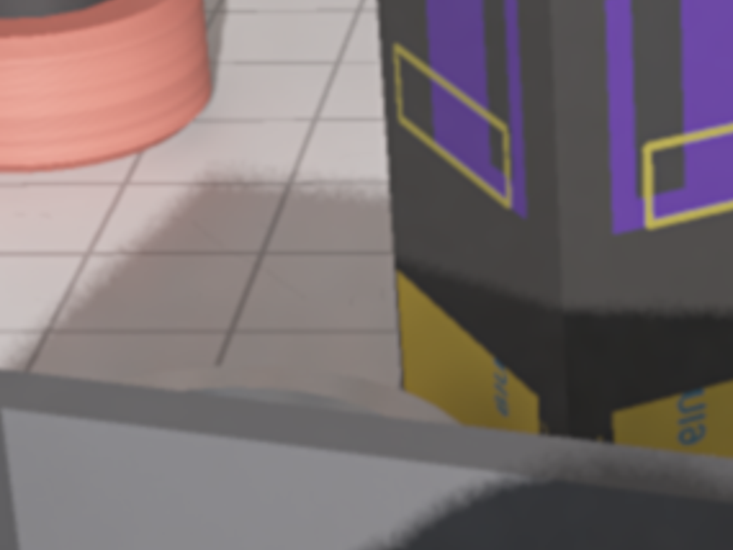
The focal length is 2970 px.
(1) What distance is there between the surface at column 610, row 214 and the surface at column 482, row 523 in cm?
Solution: 14.3
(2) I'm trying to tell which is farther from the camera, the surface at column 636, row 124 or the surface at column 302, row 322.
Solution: surface at column 302, row 322
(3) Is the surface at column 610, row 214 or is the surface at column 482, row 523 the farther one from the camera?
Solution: surface at column 610, row 214
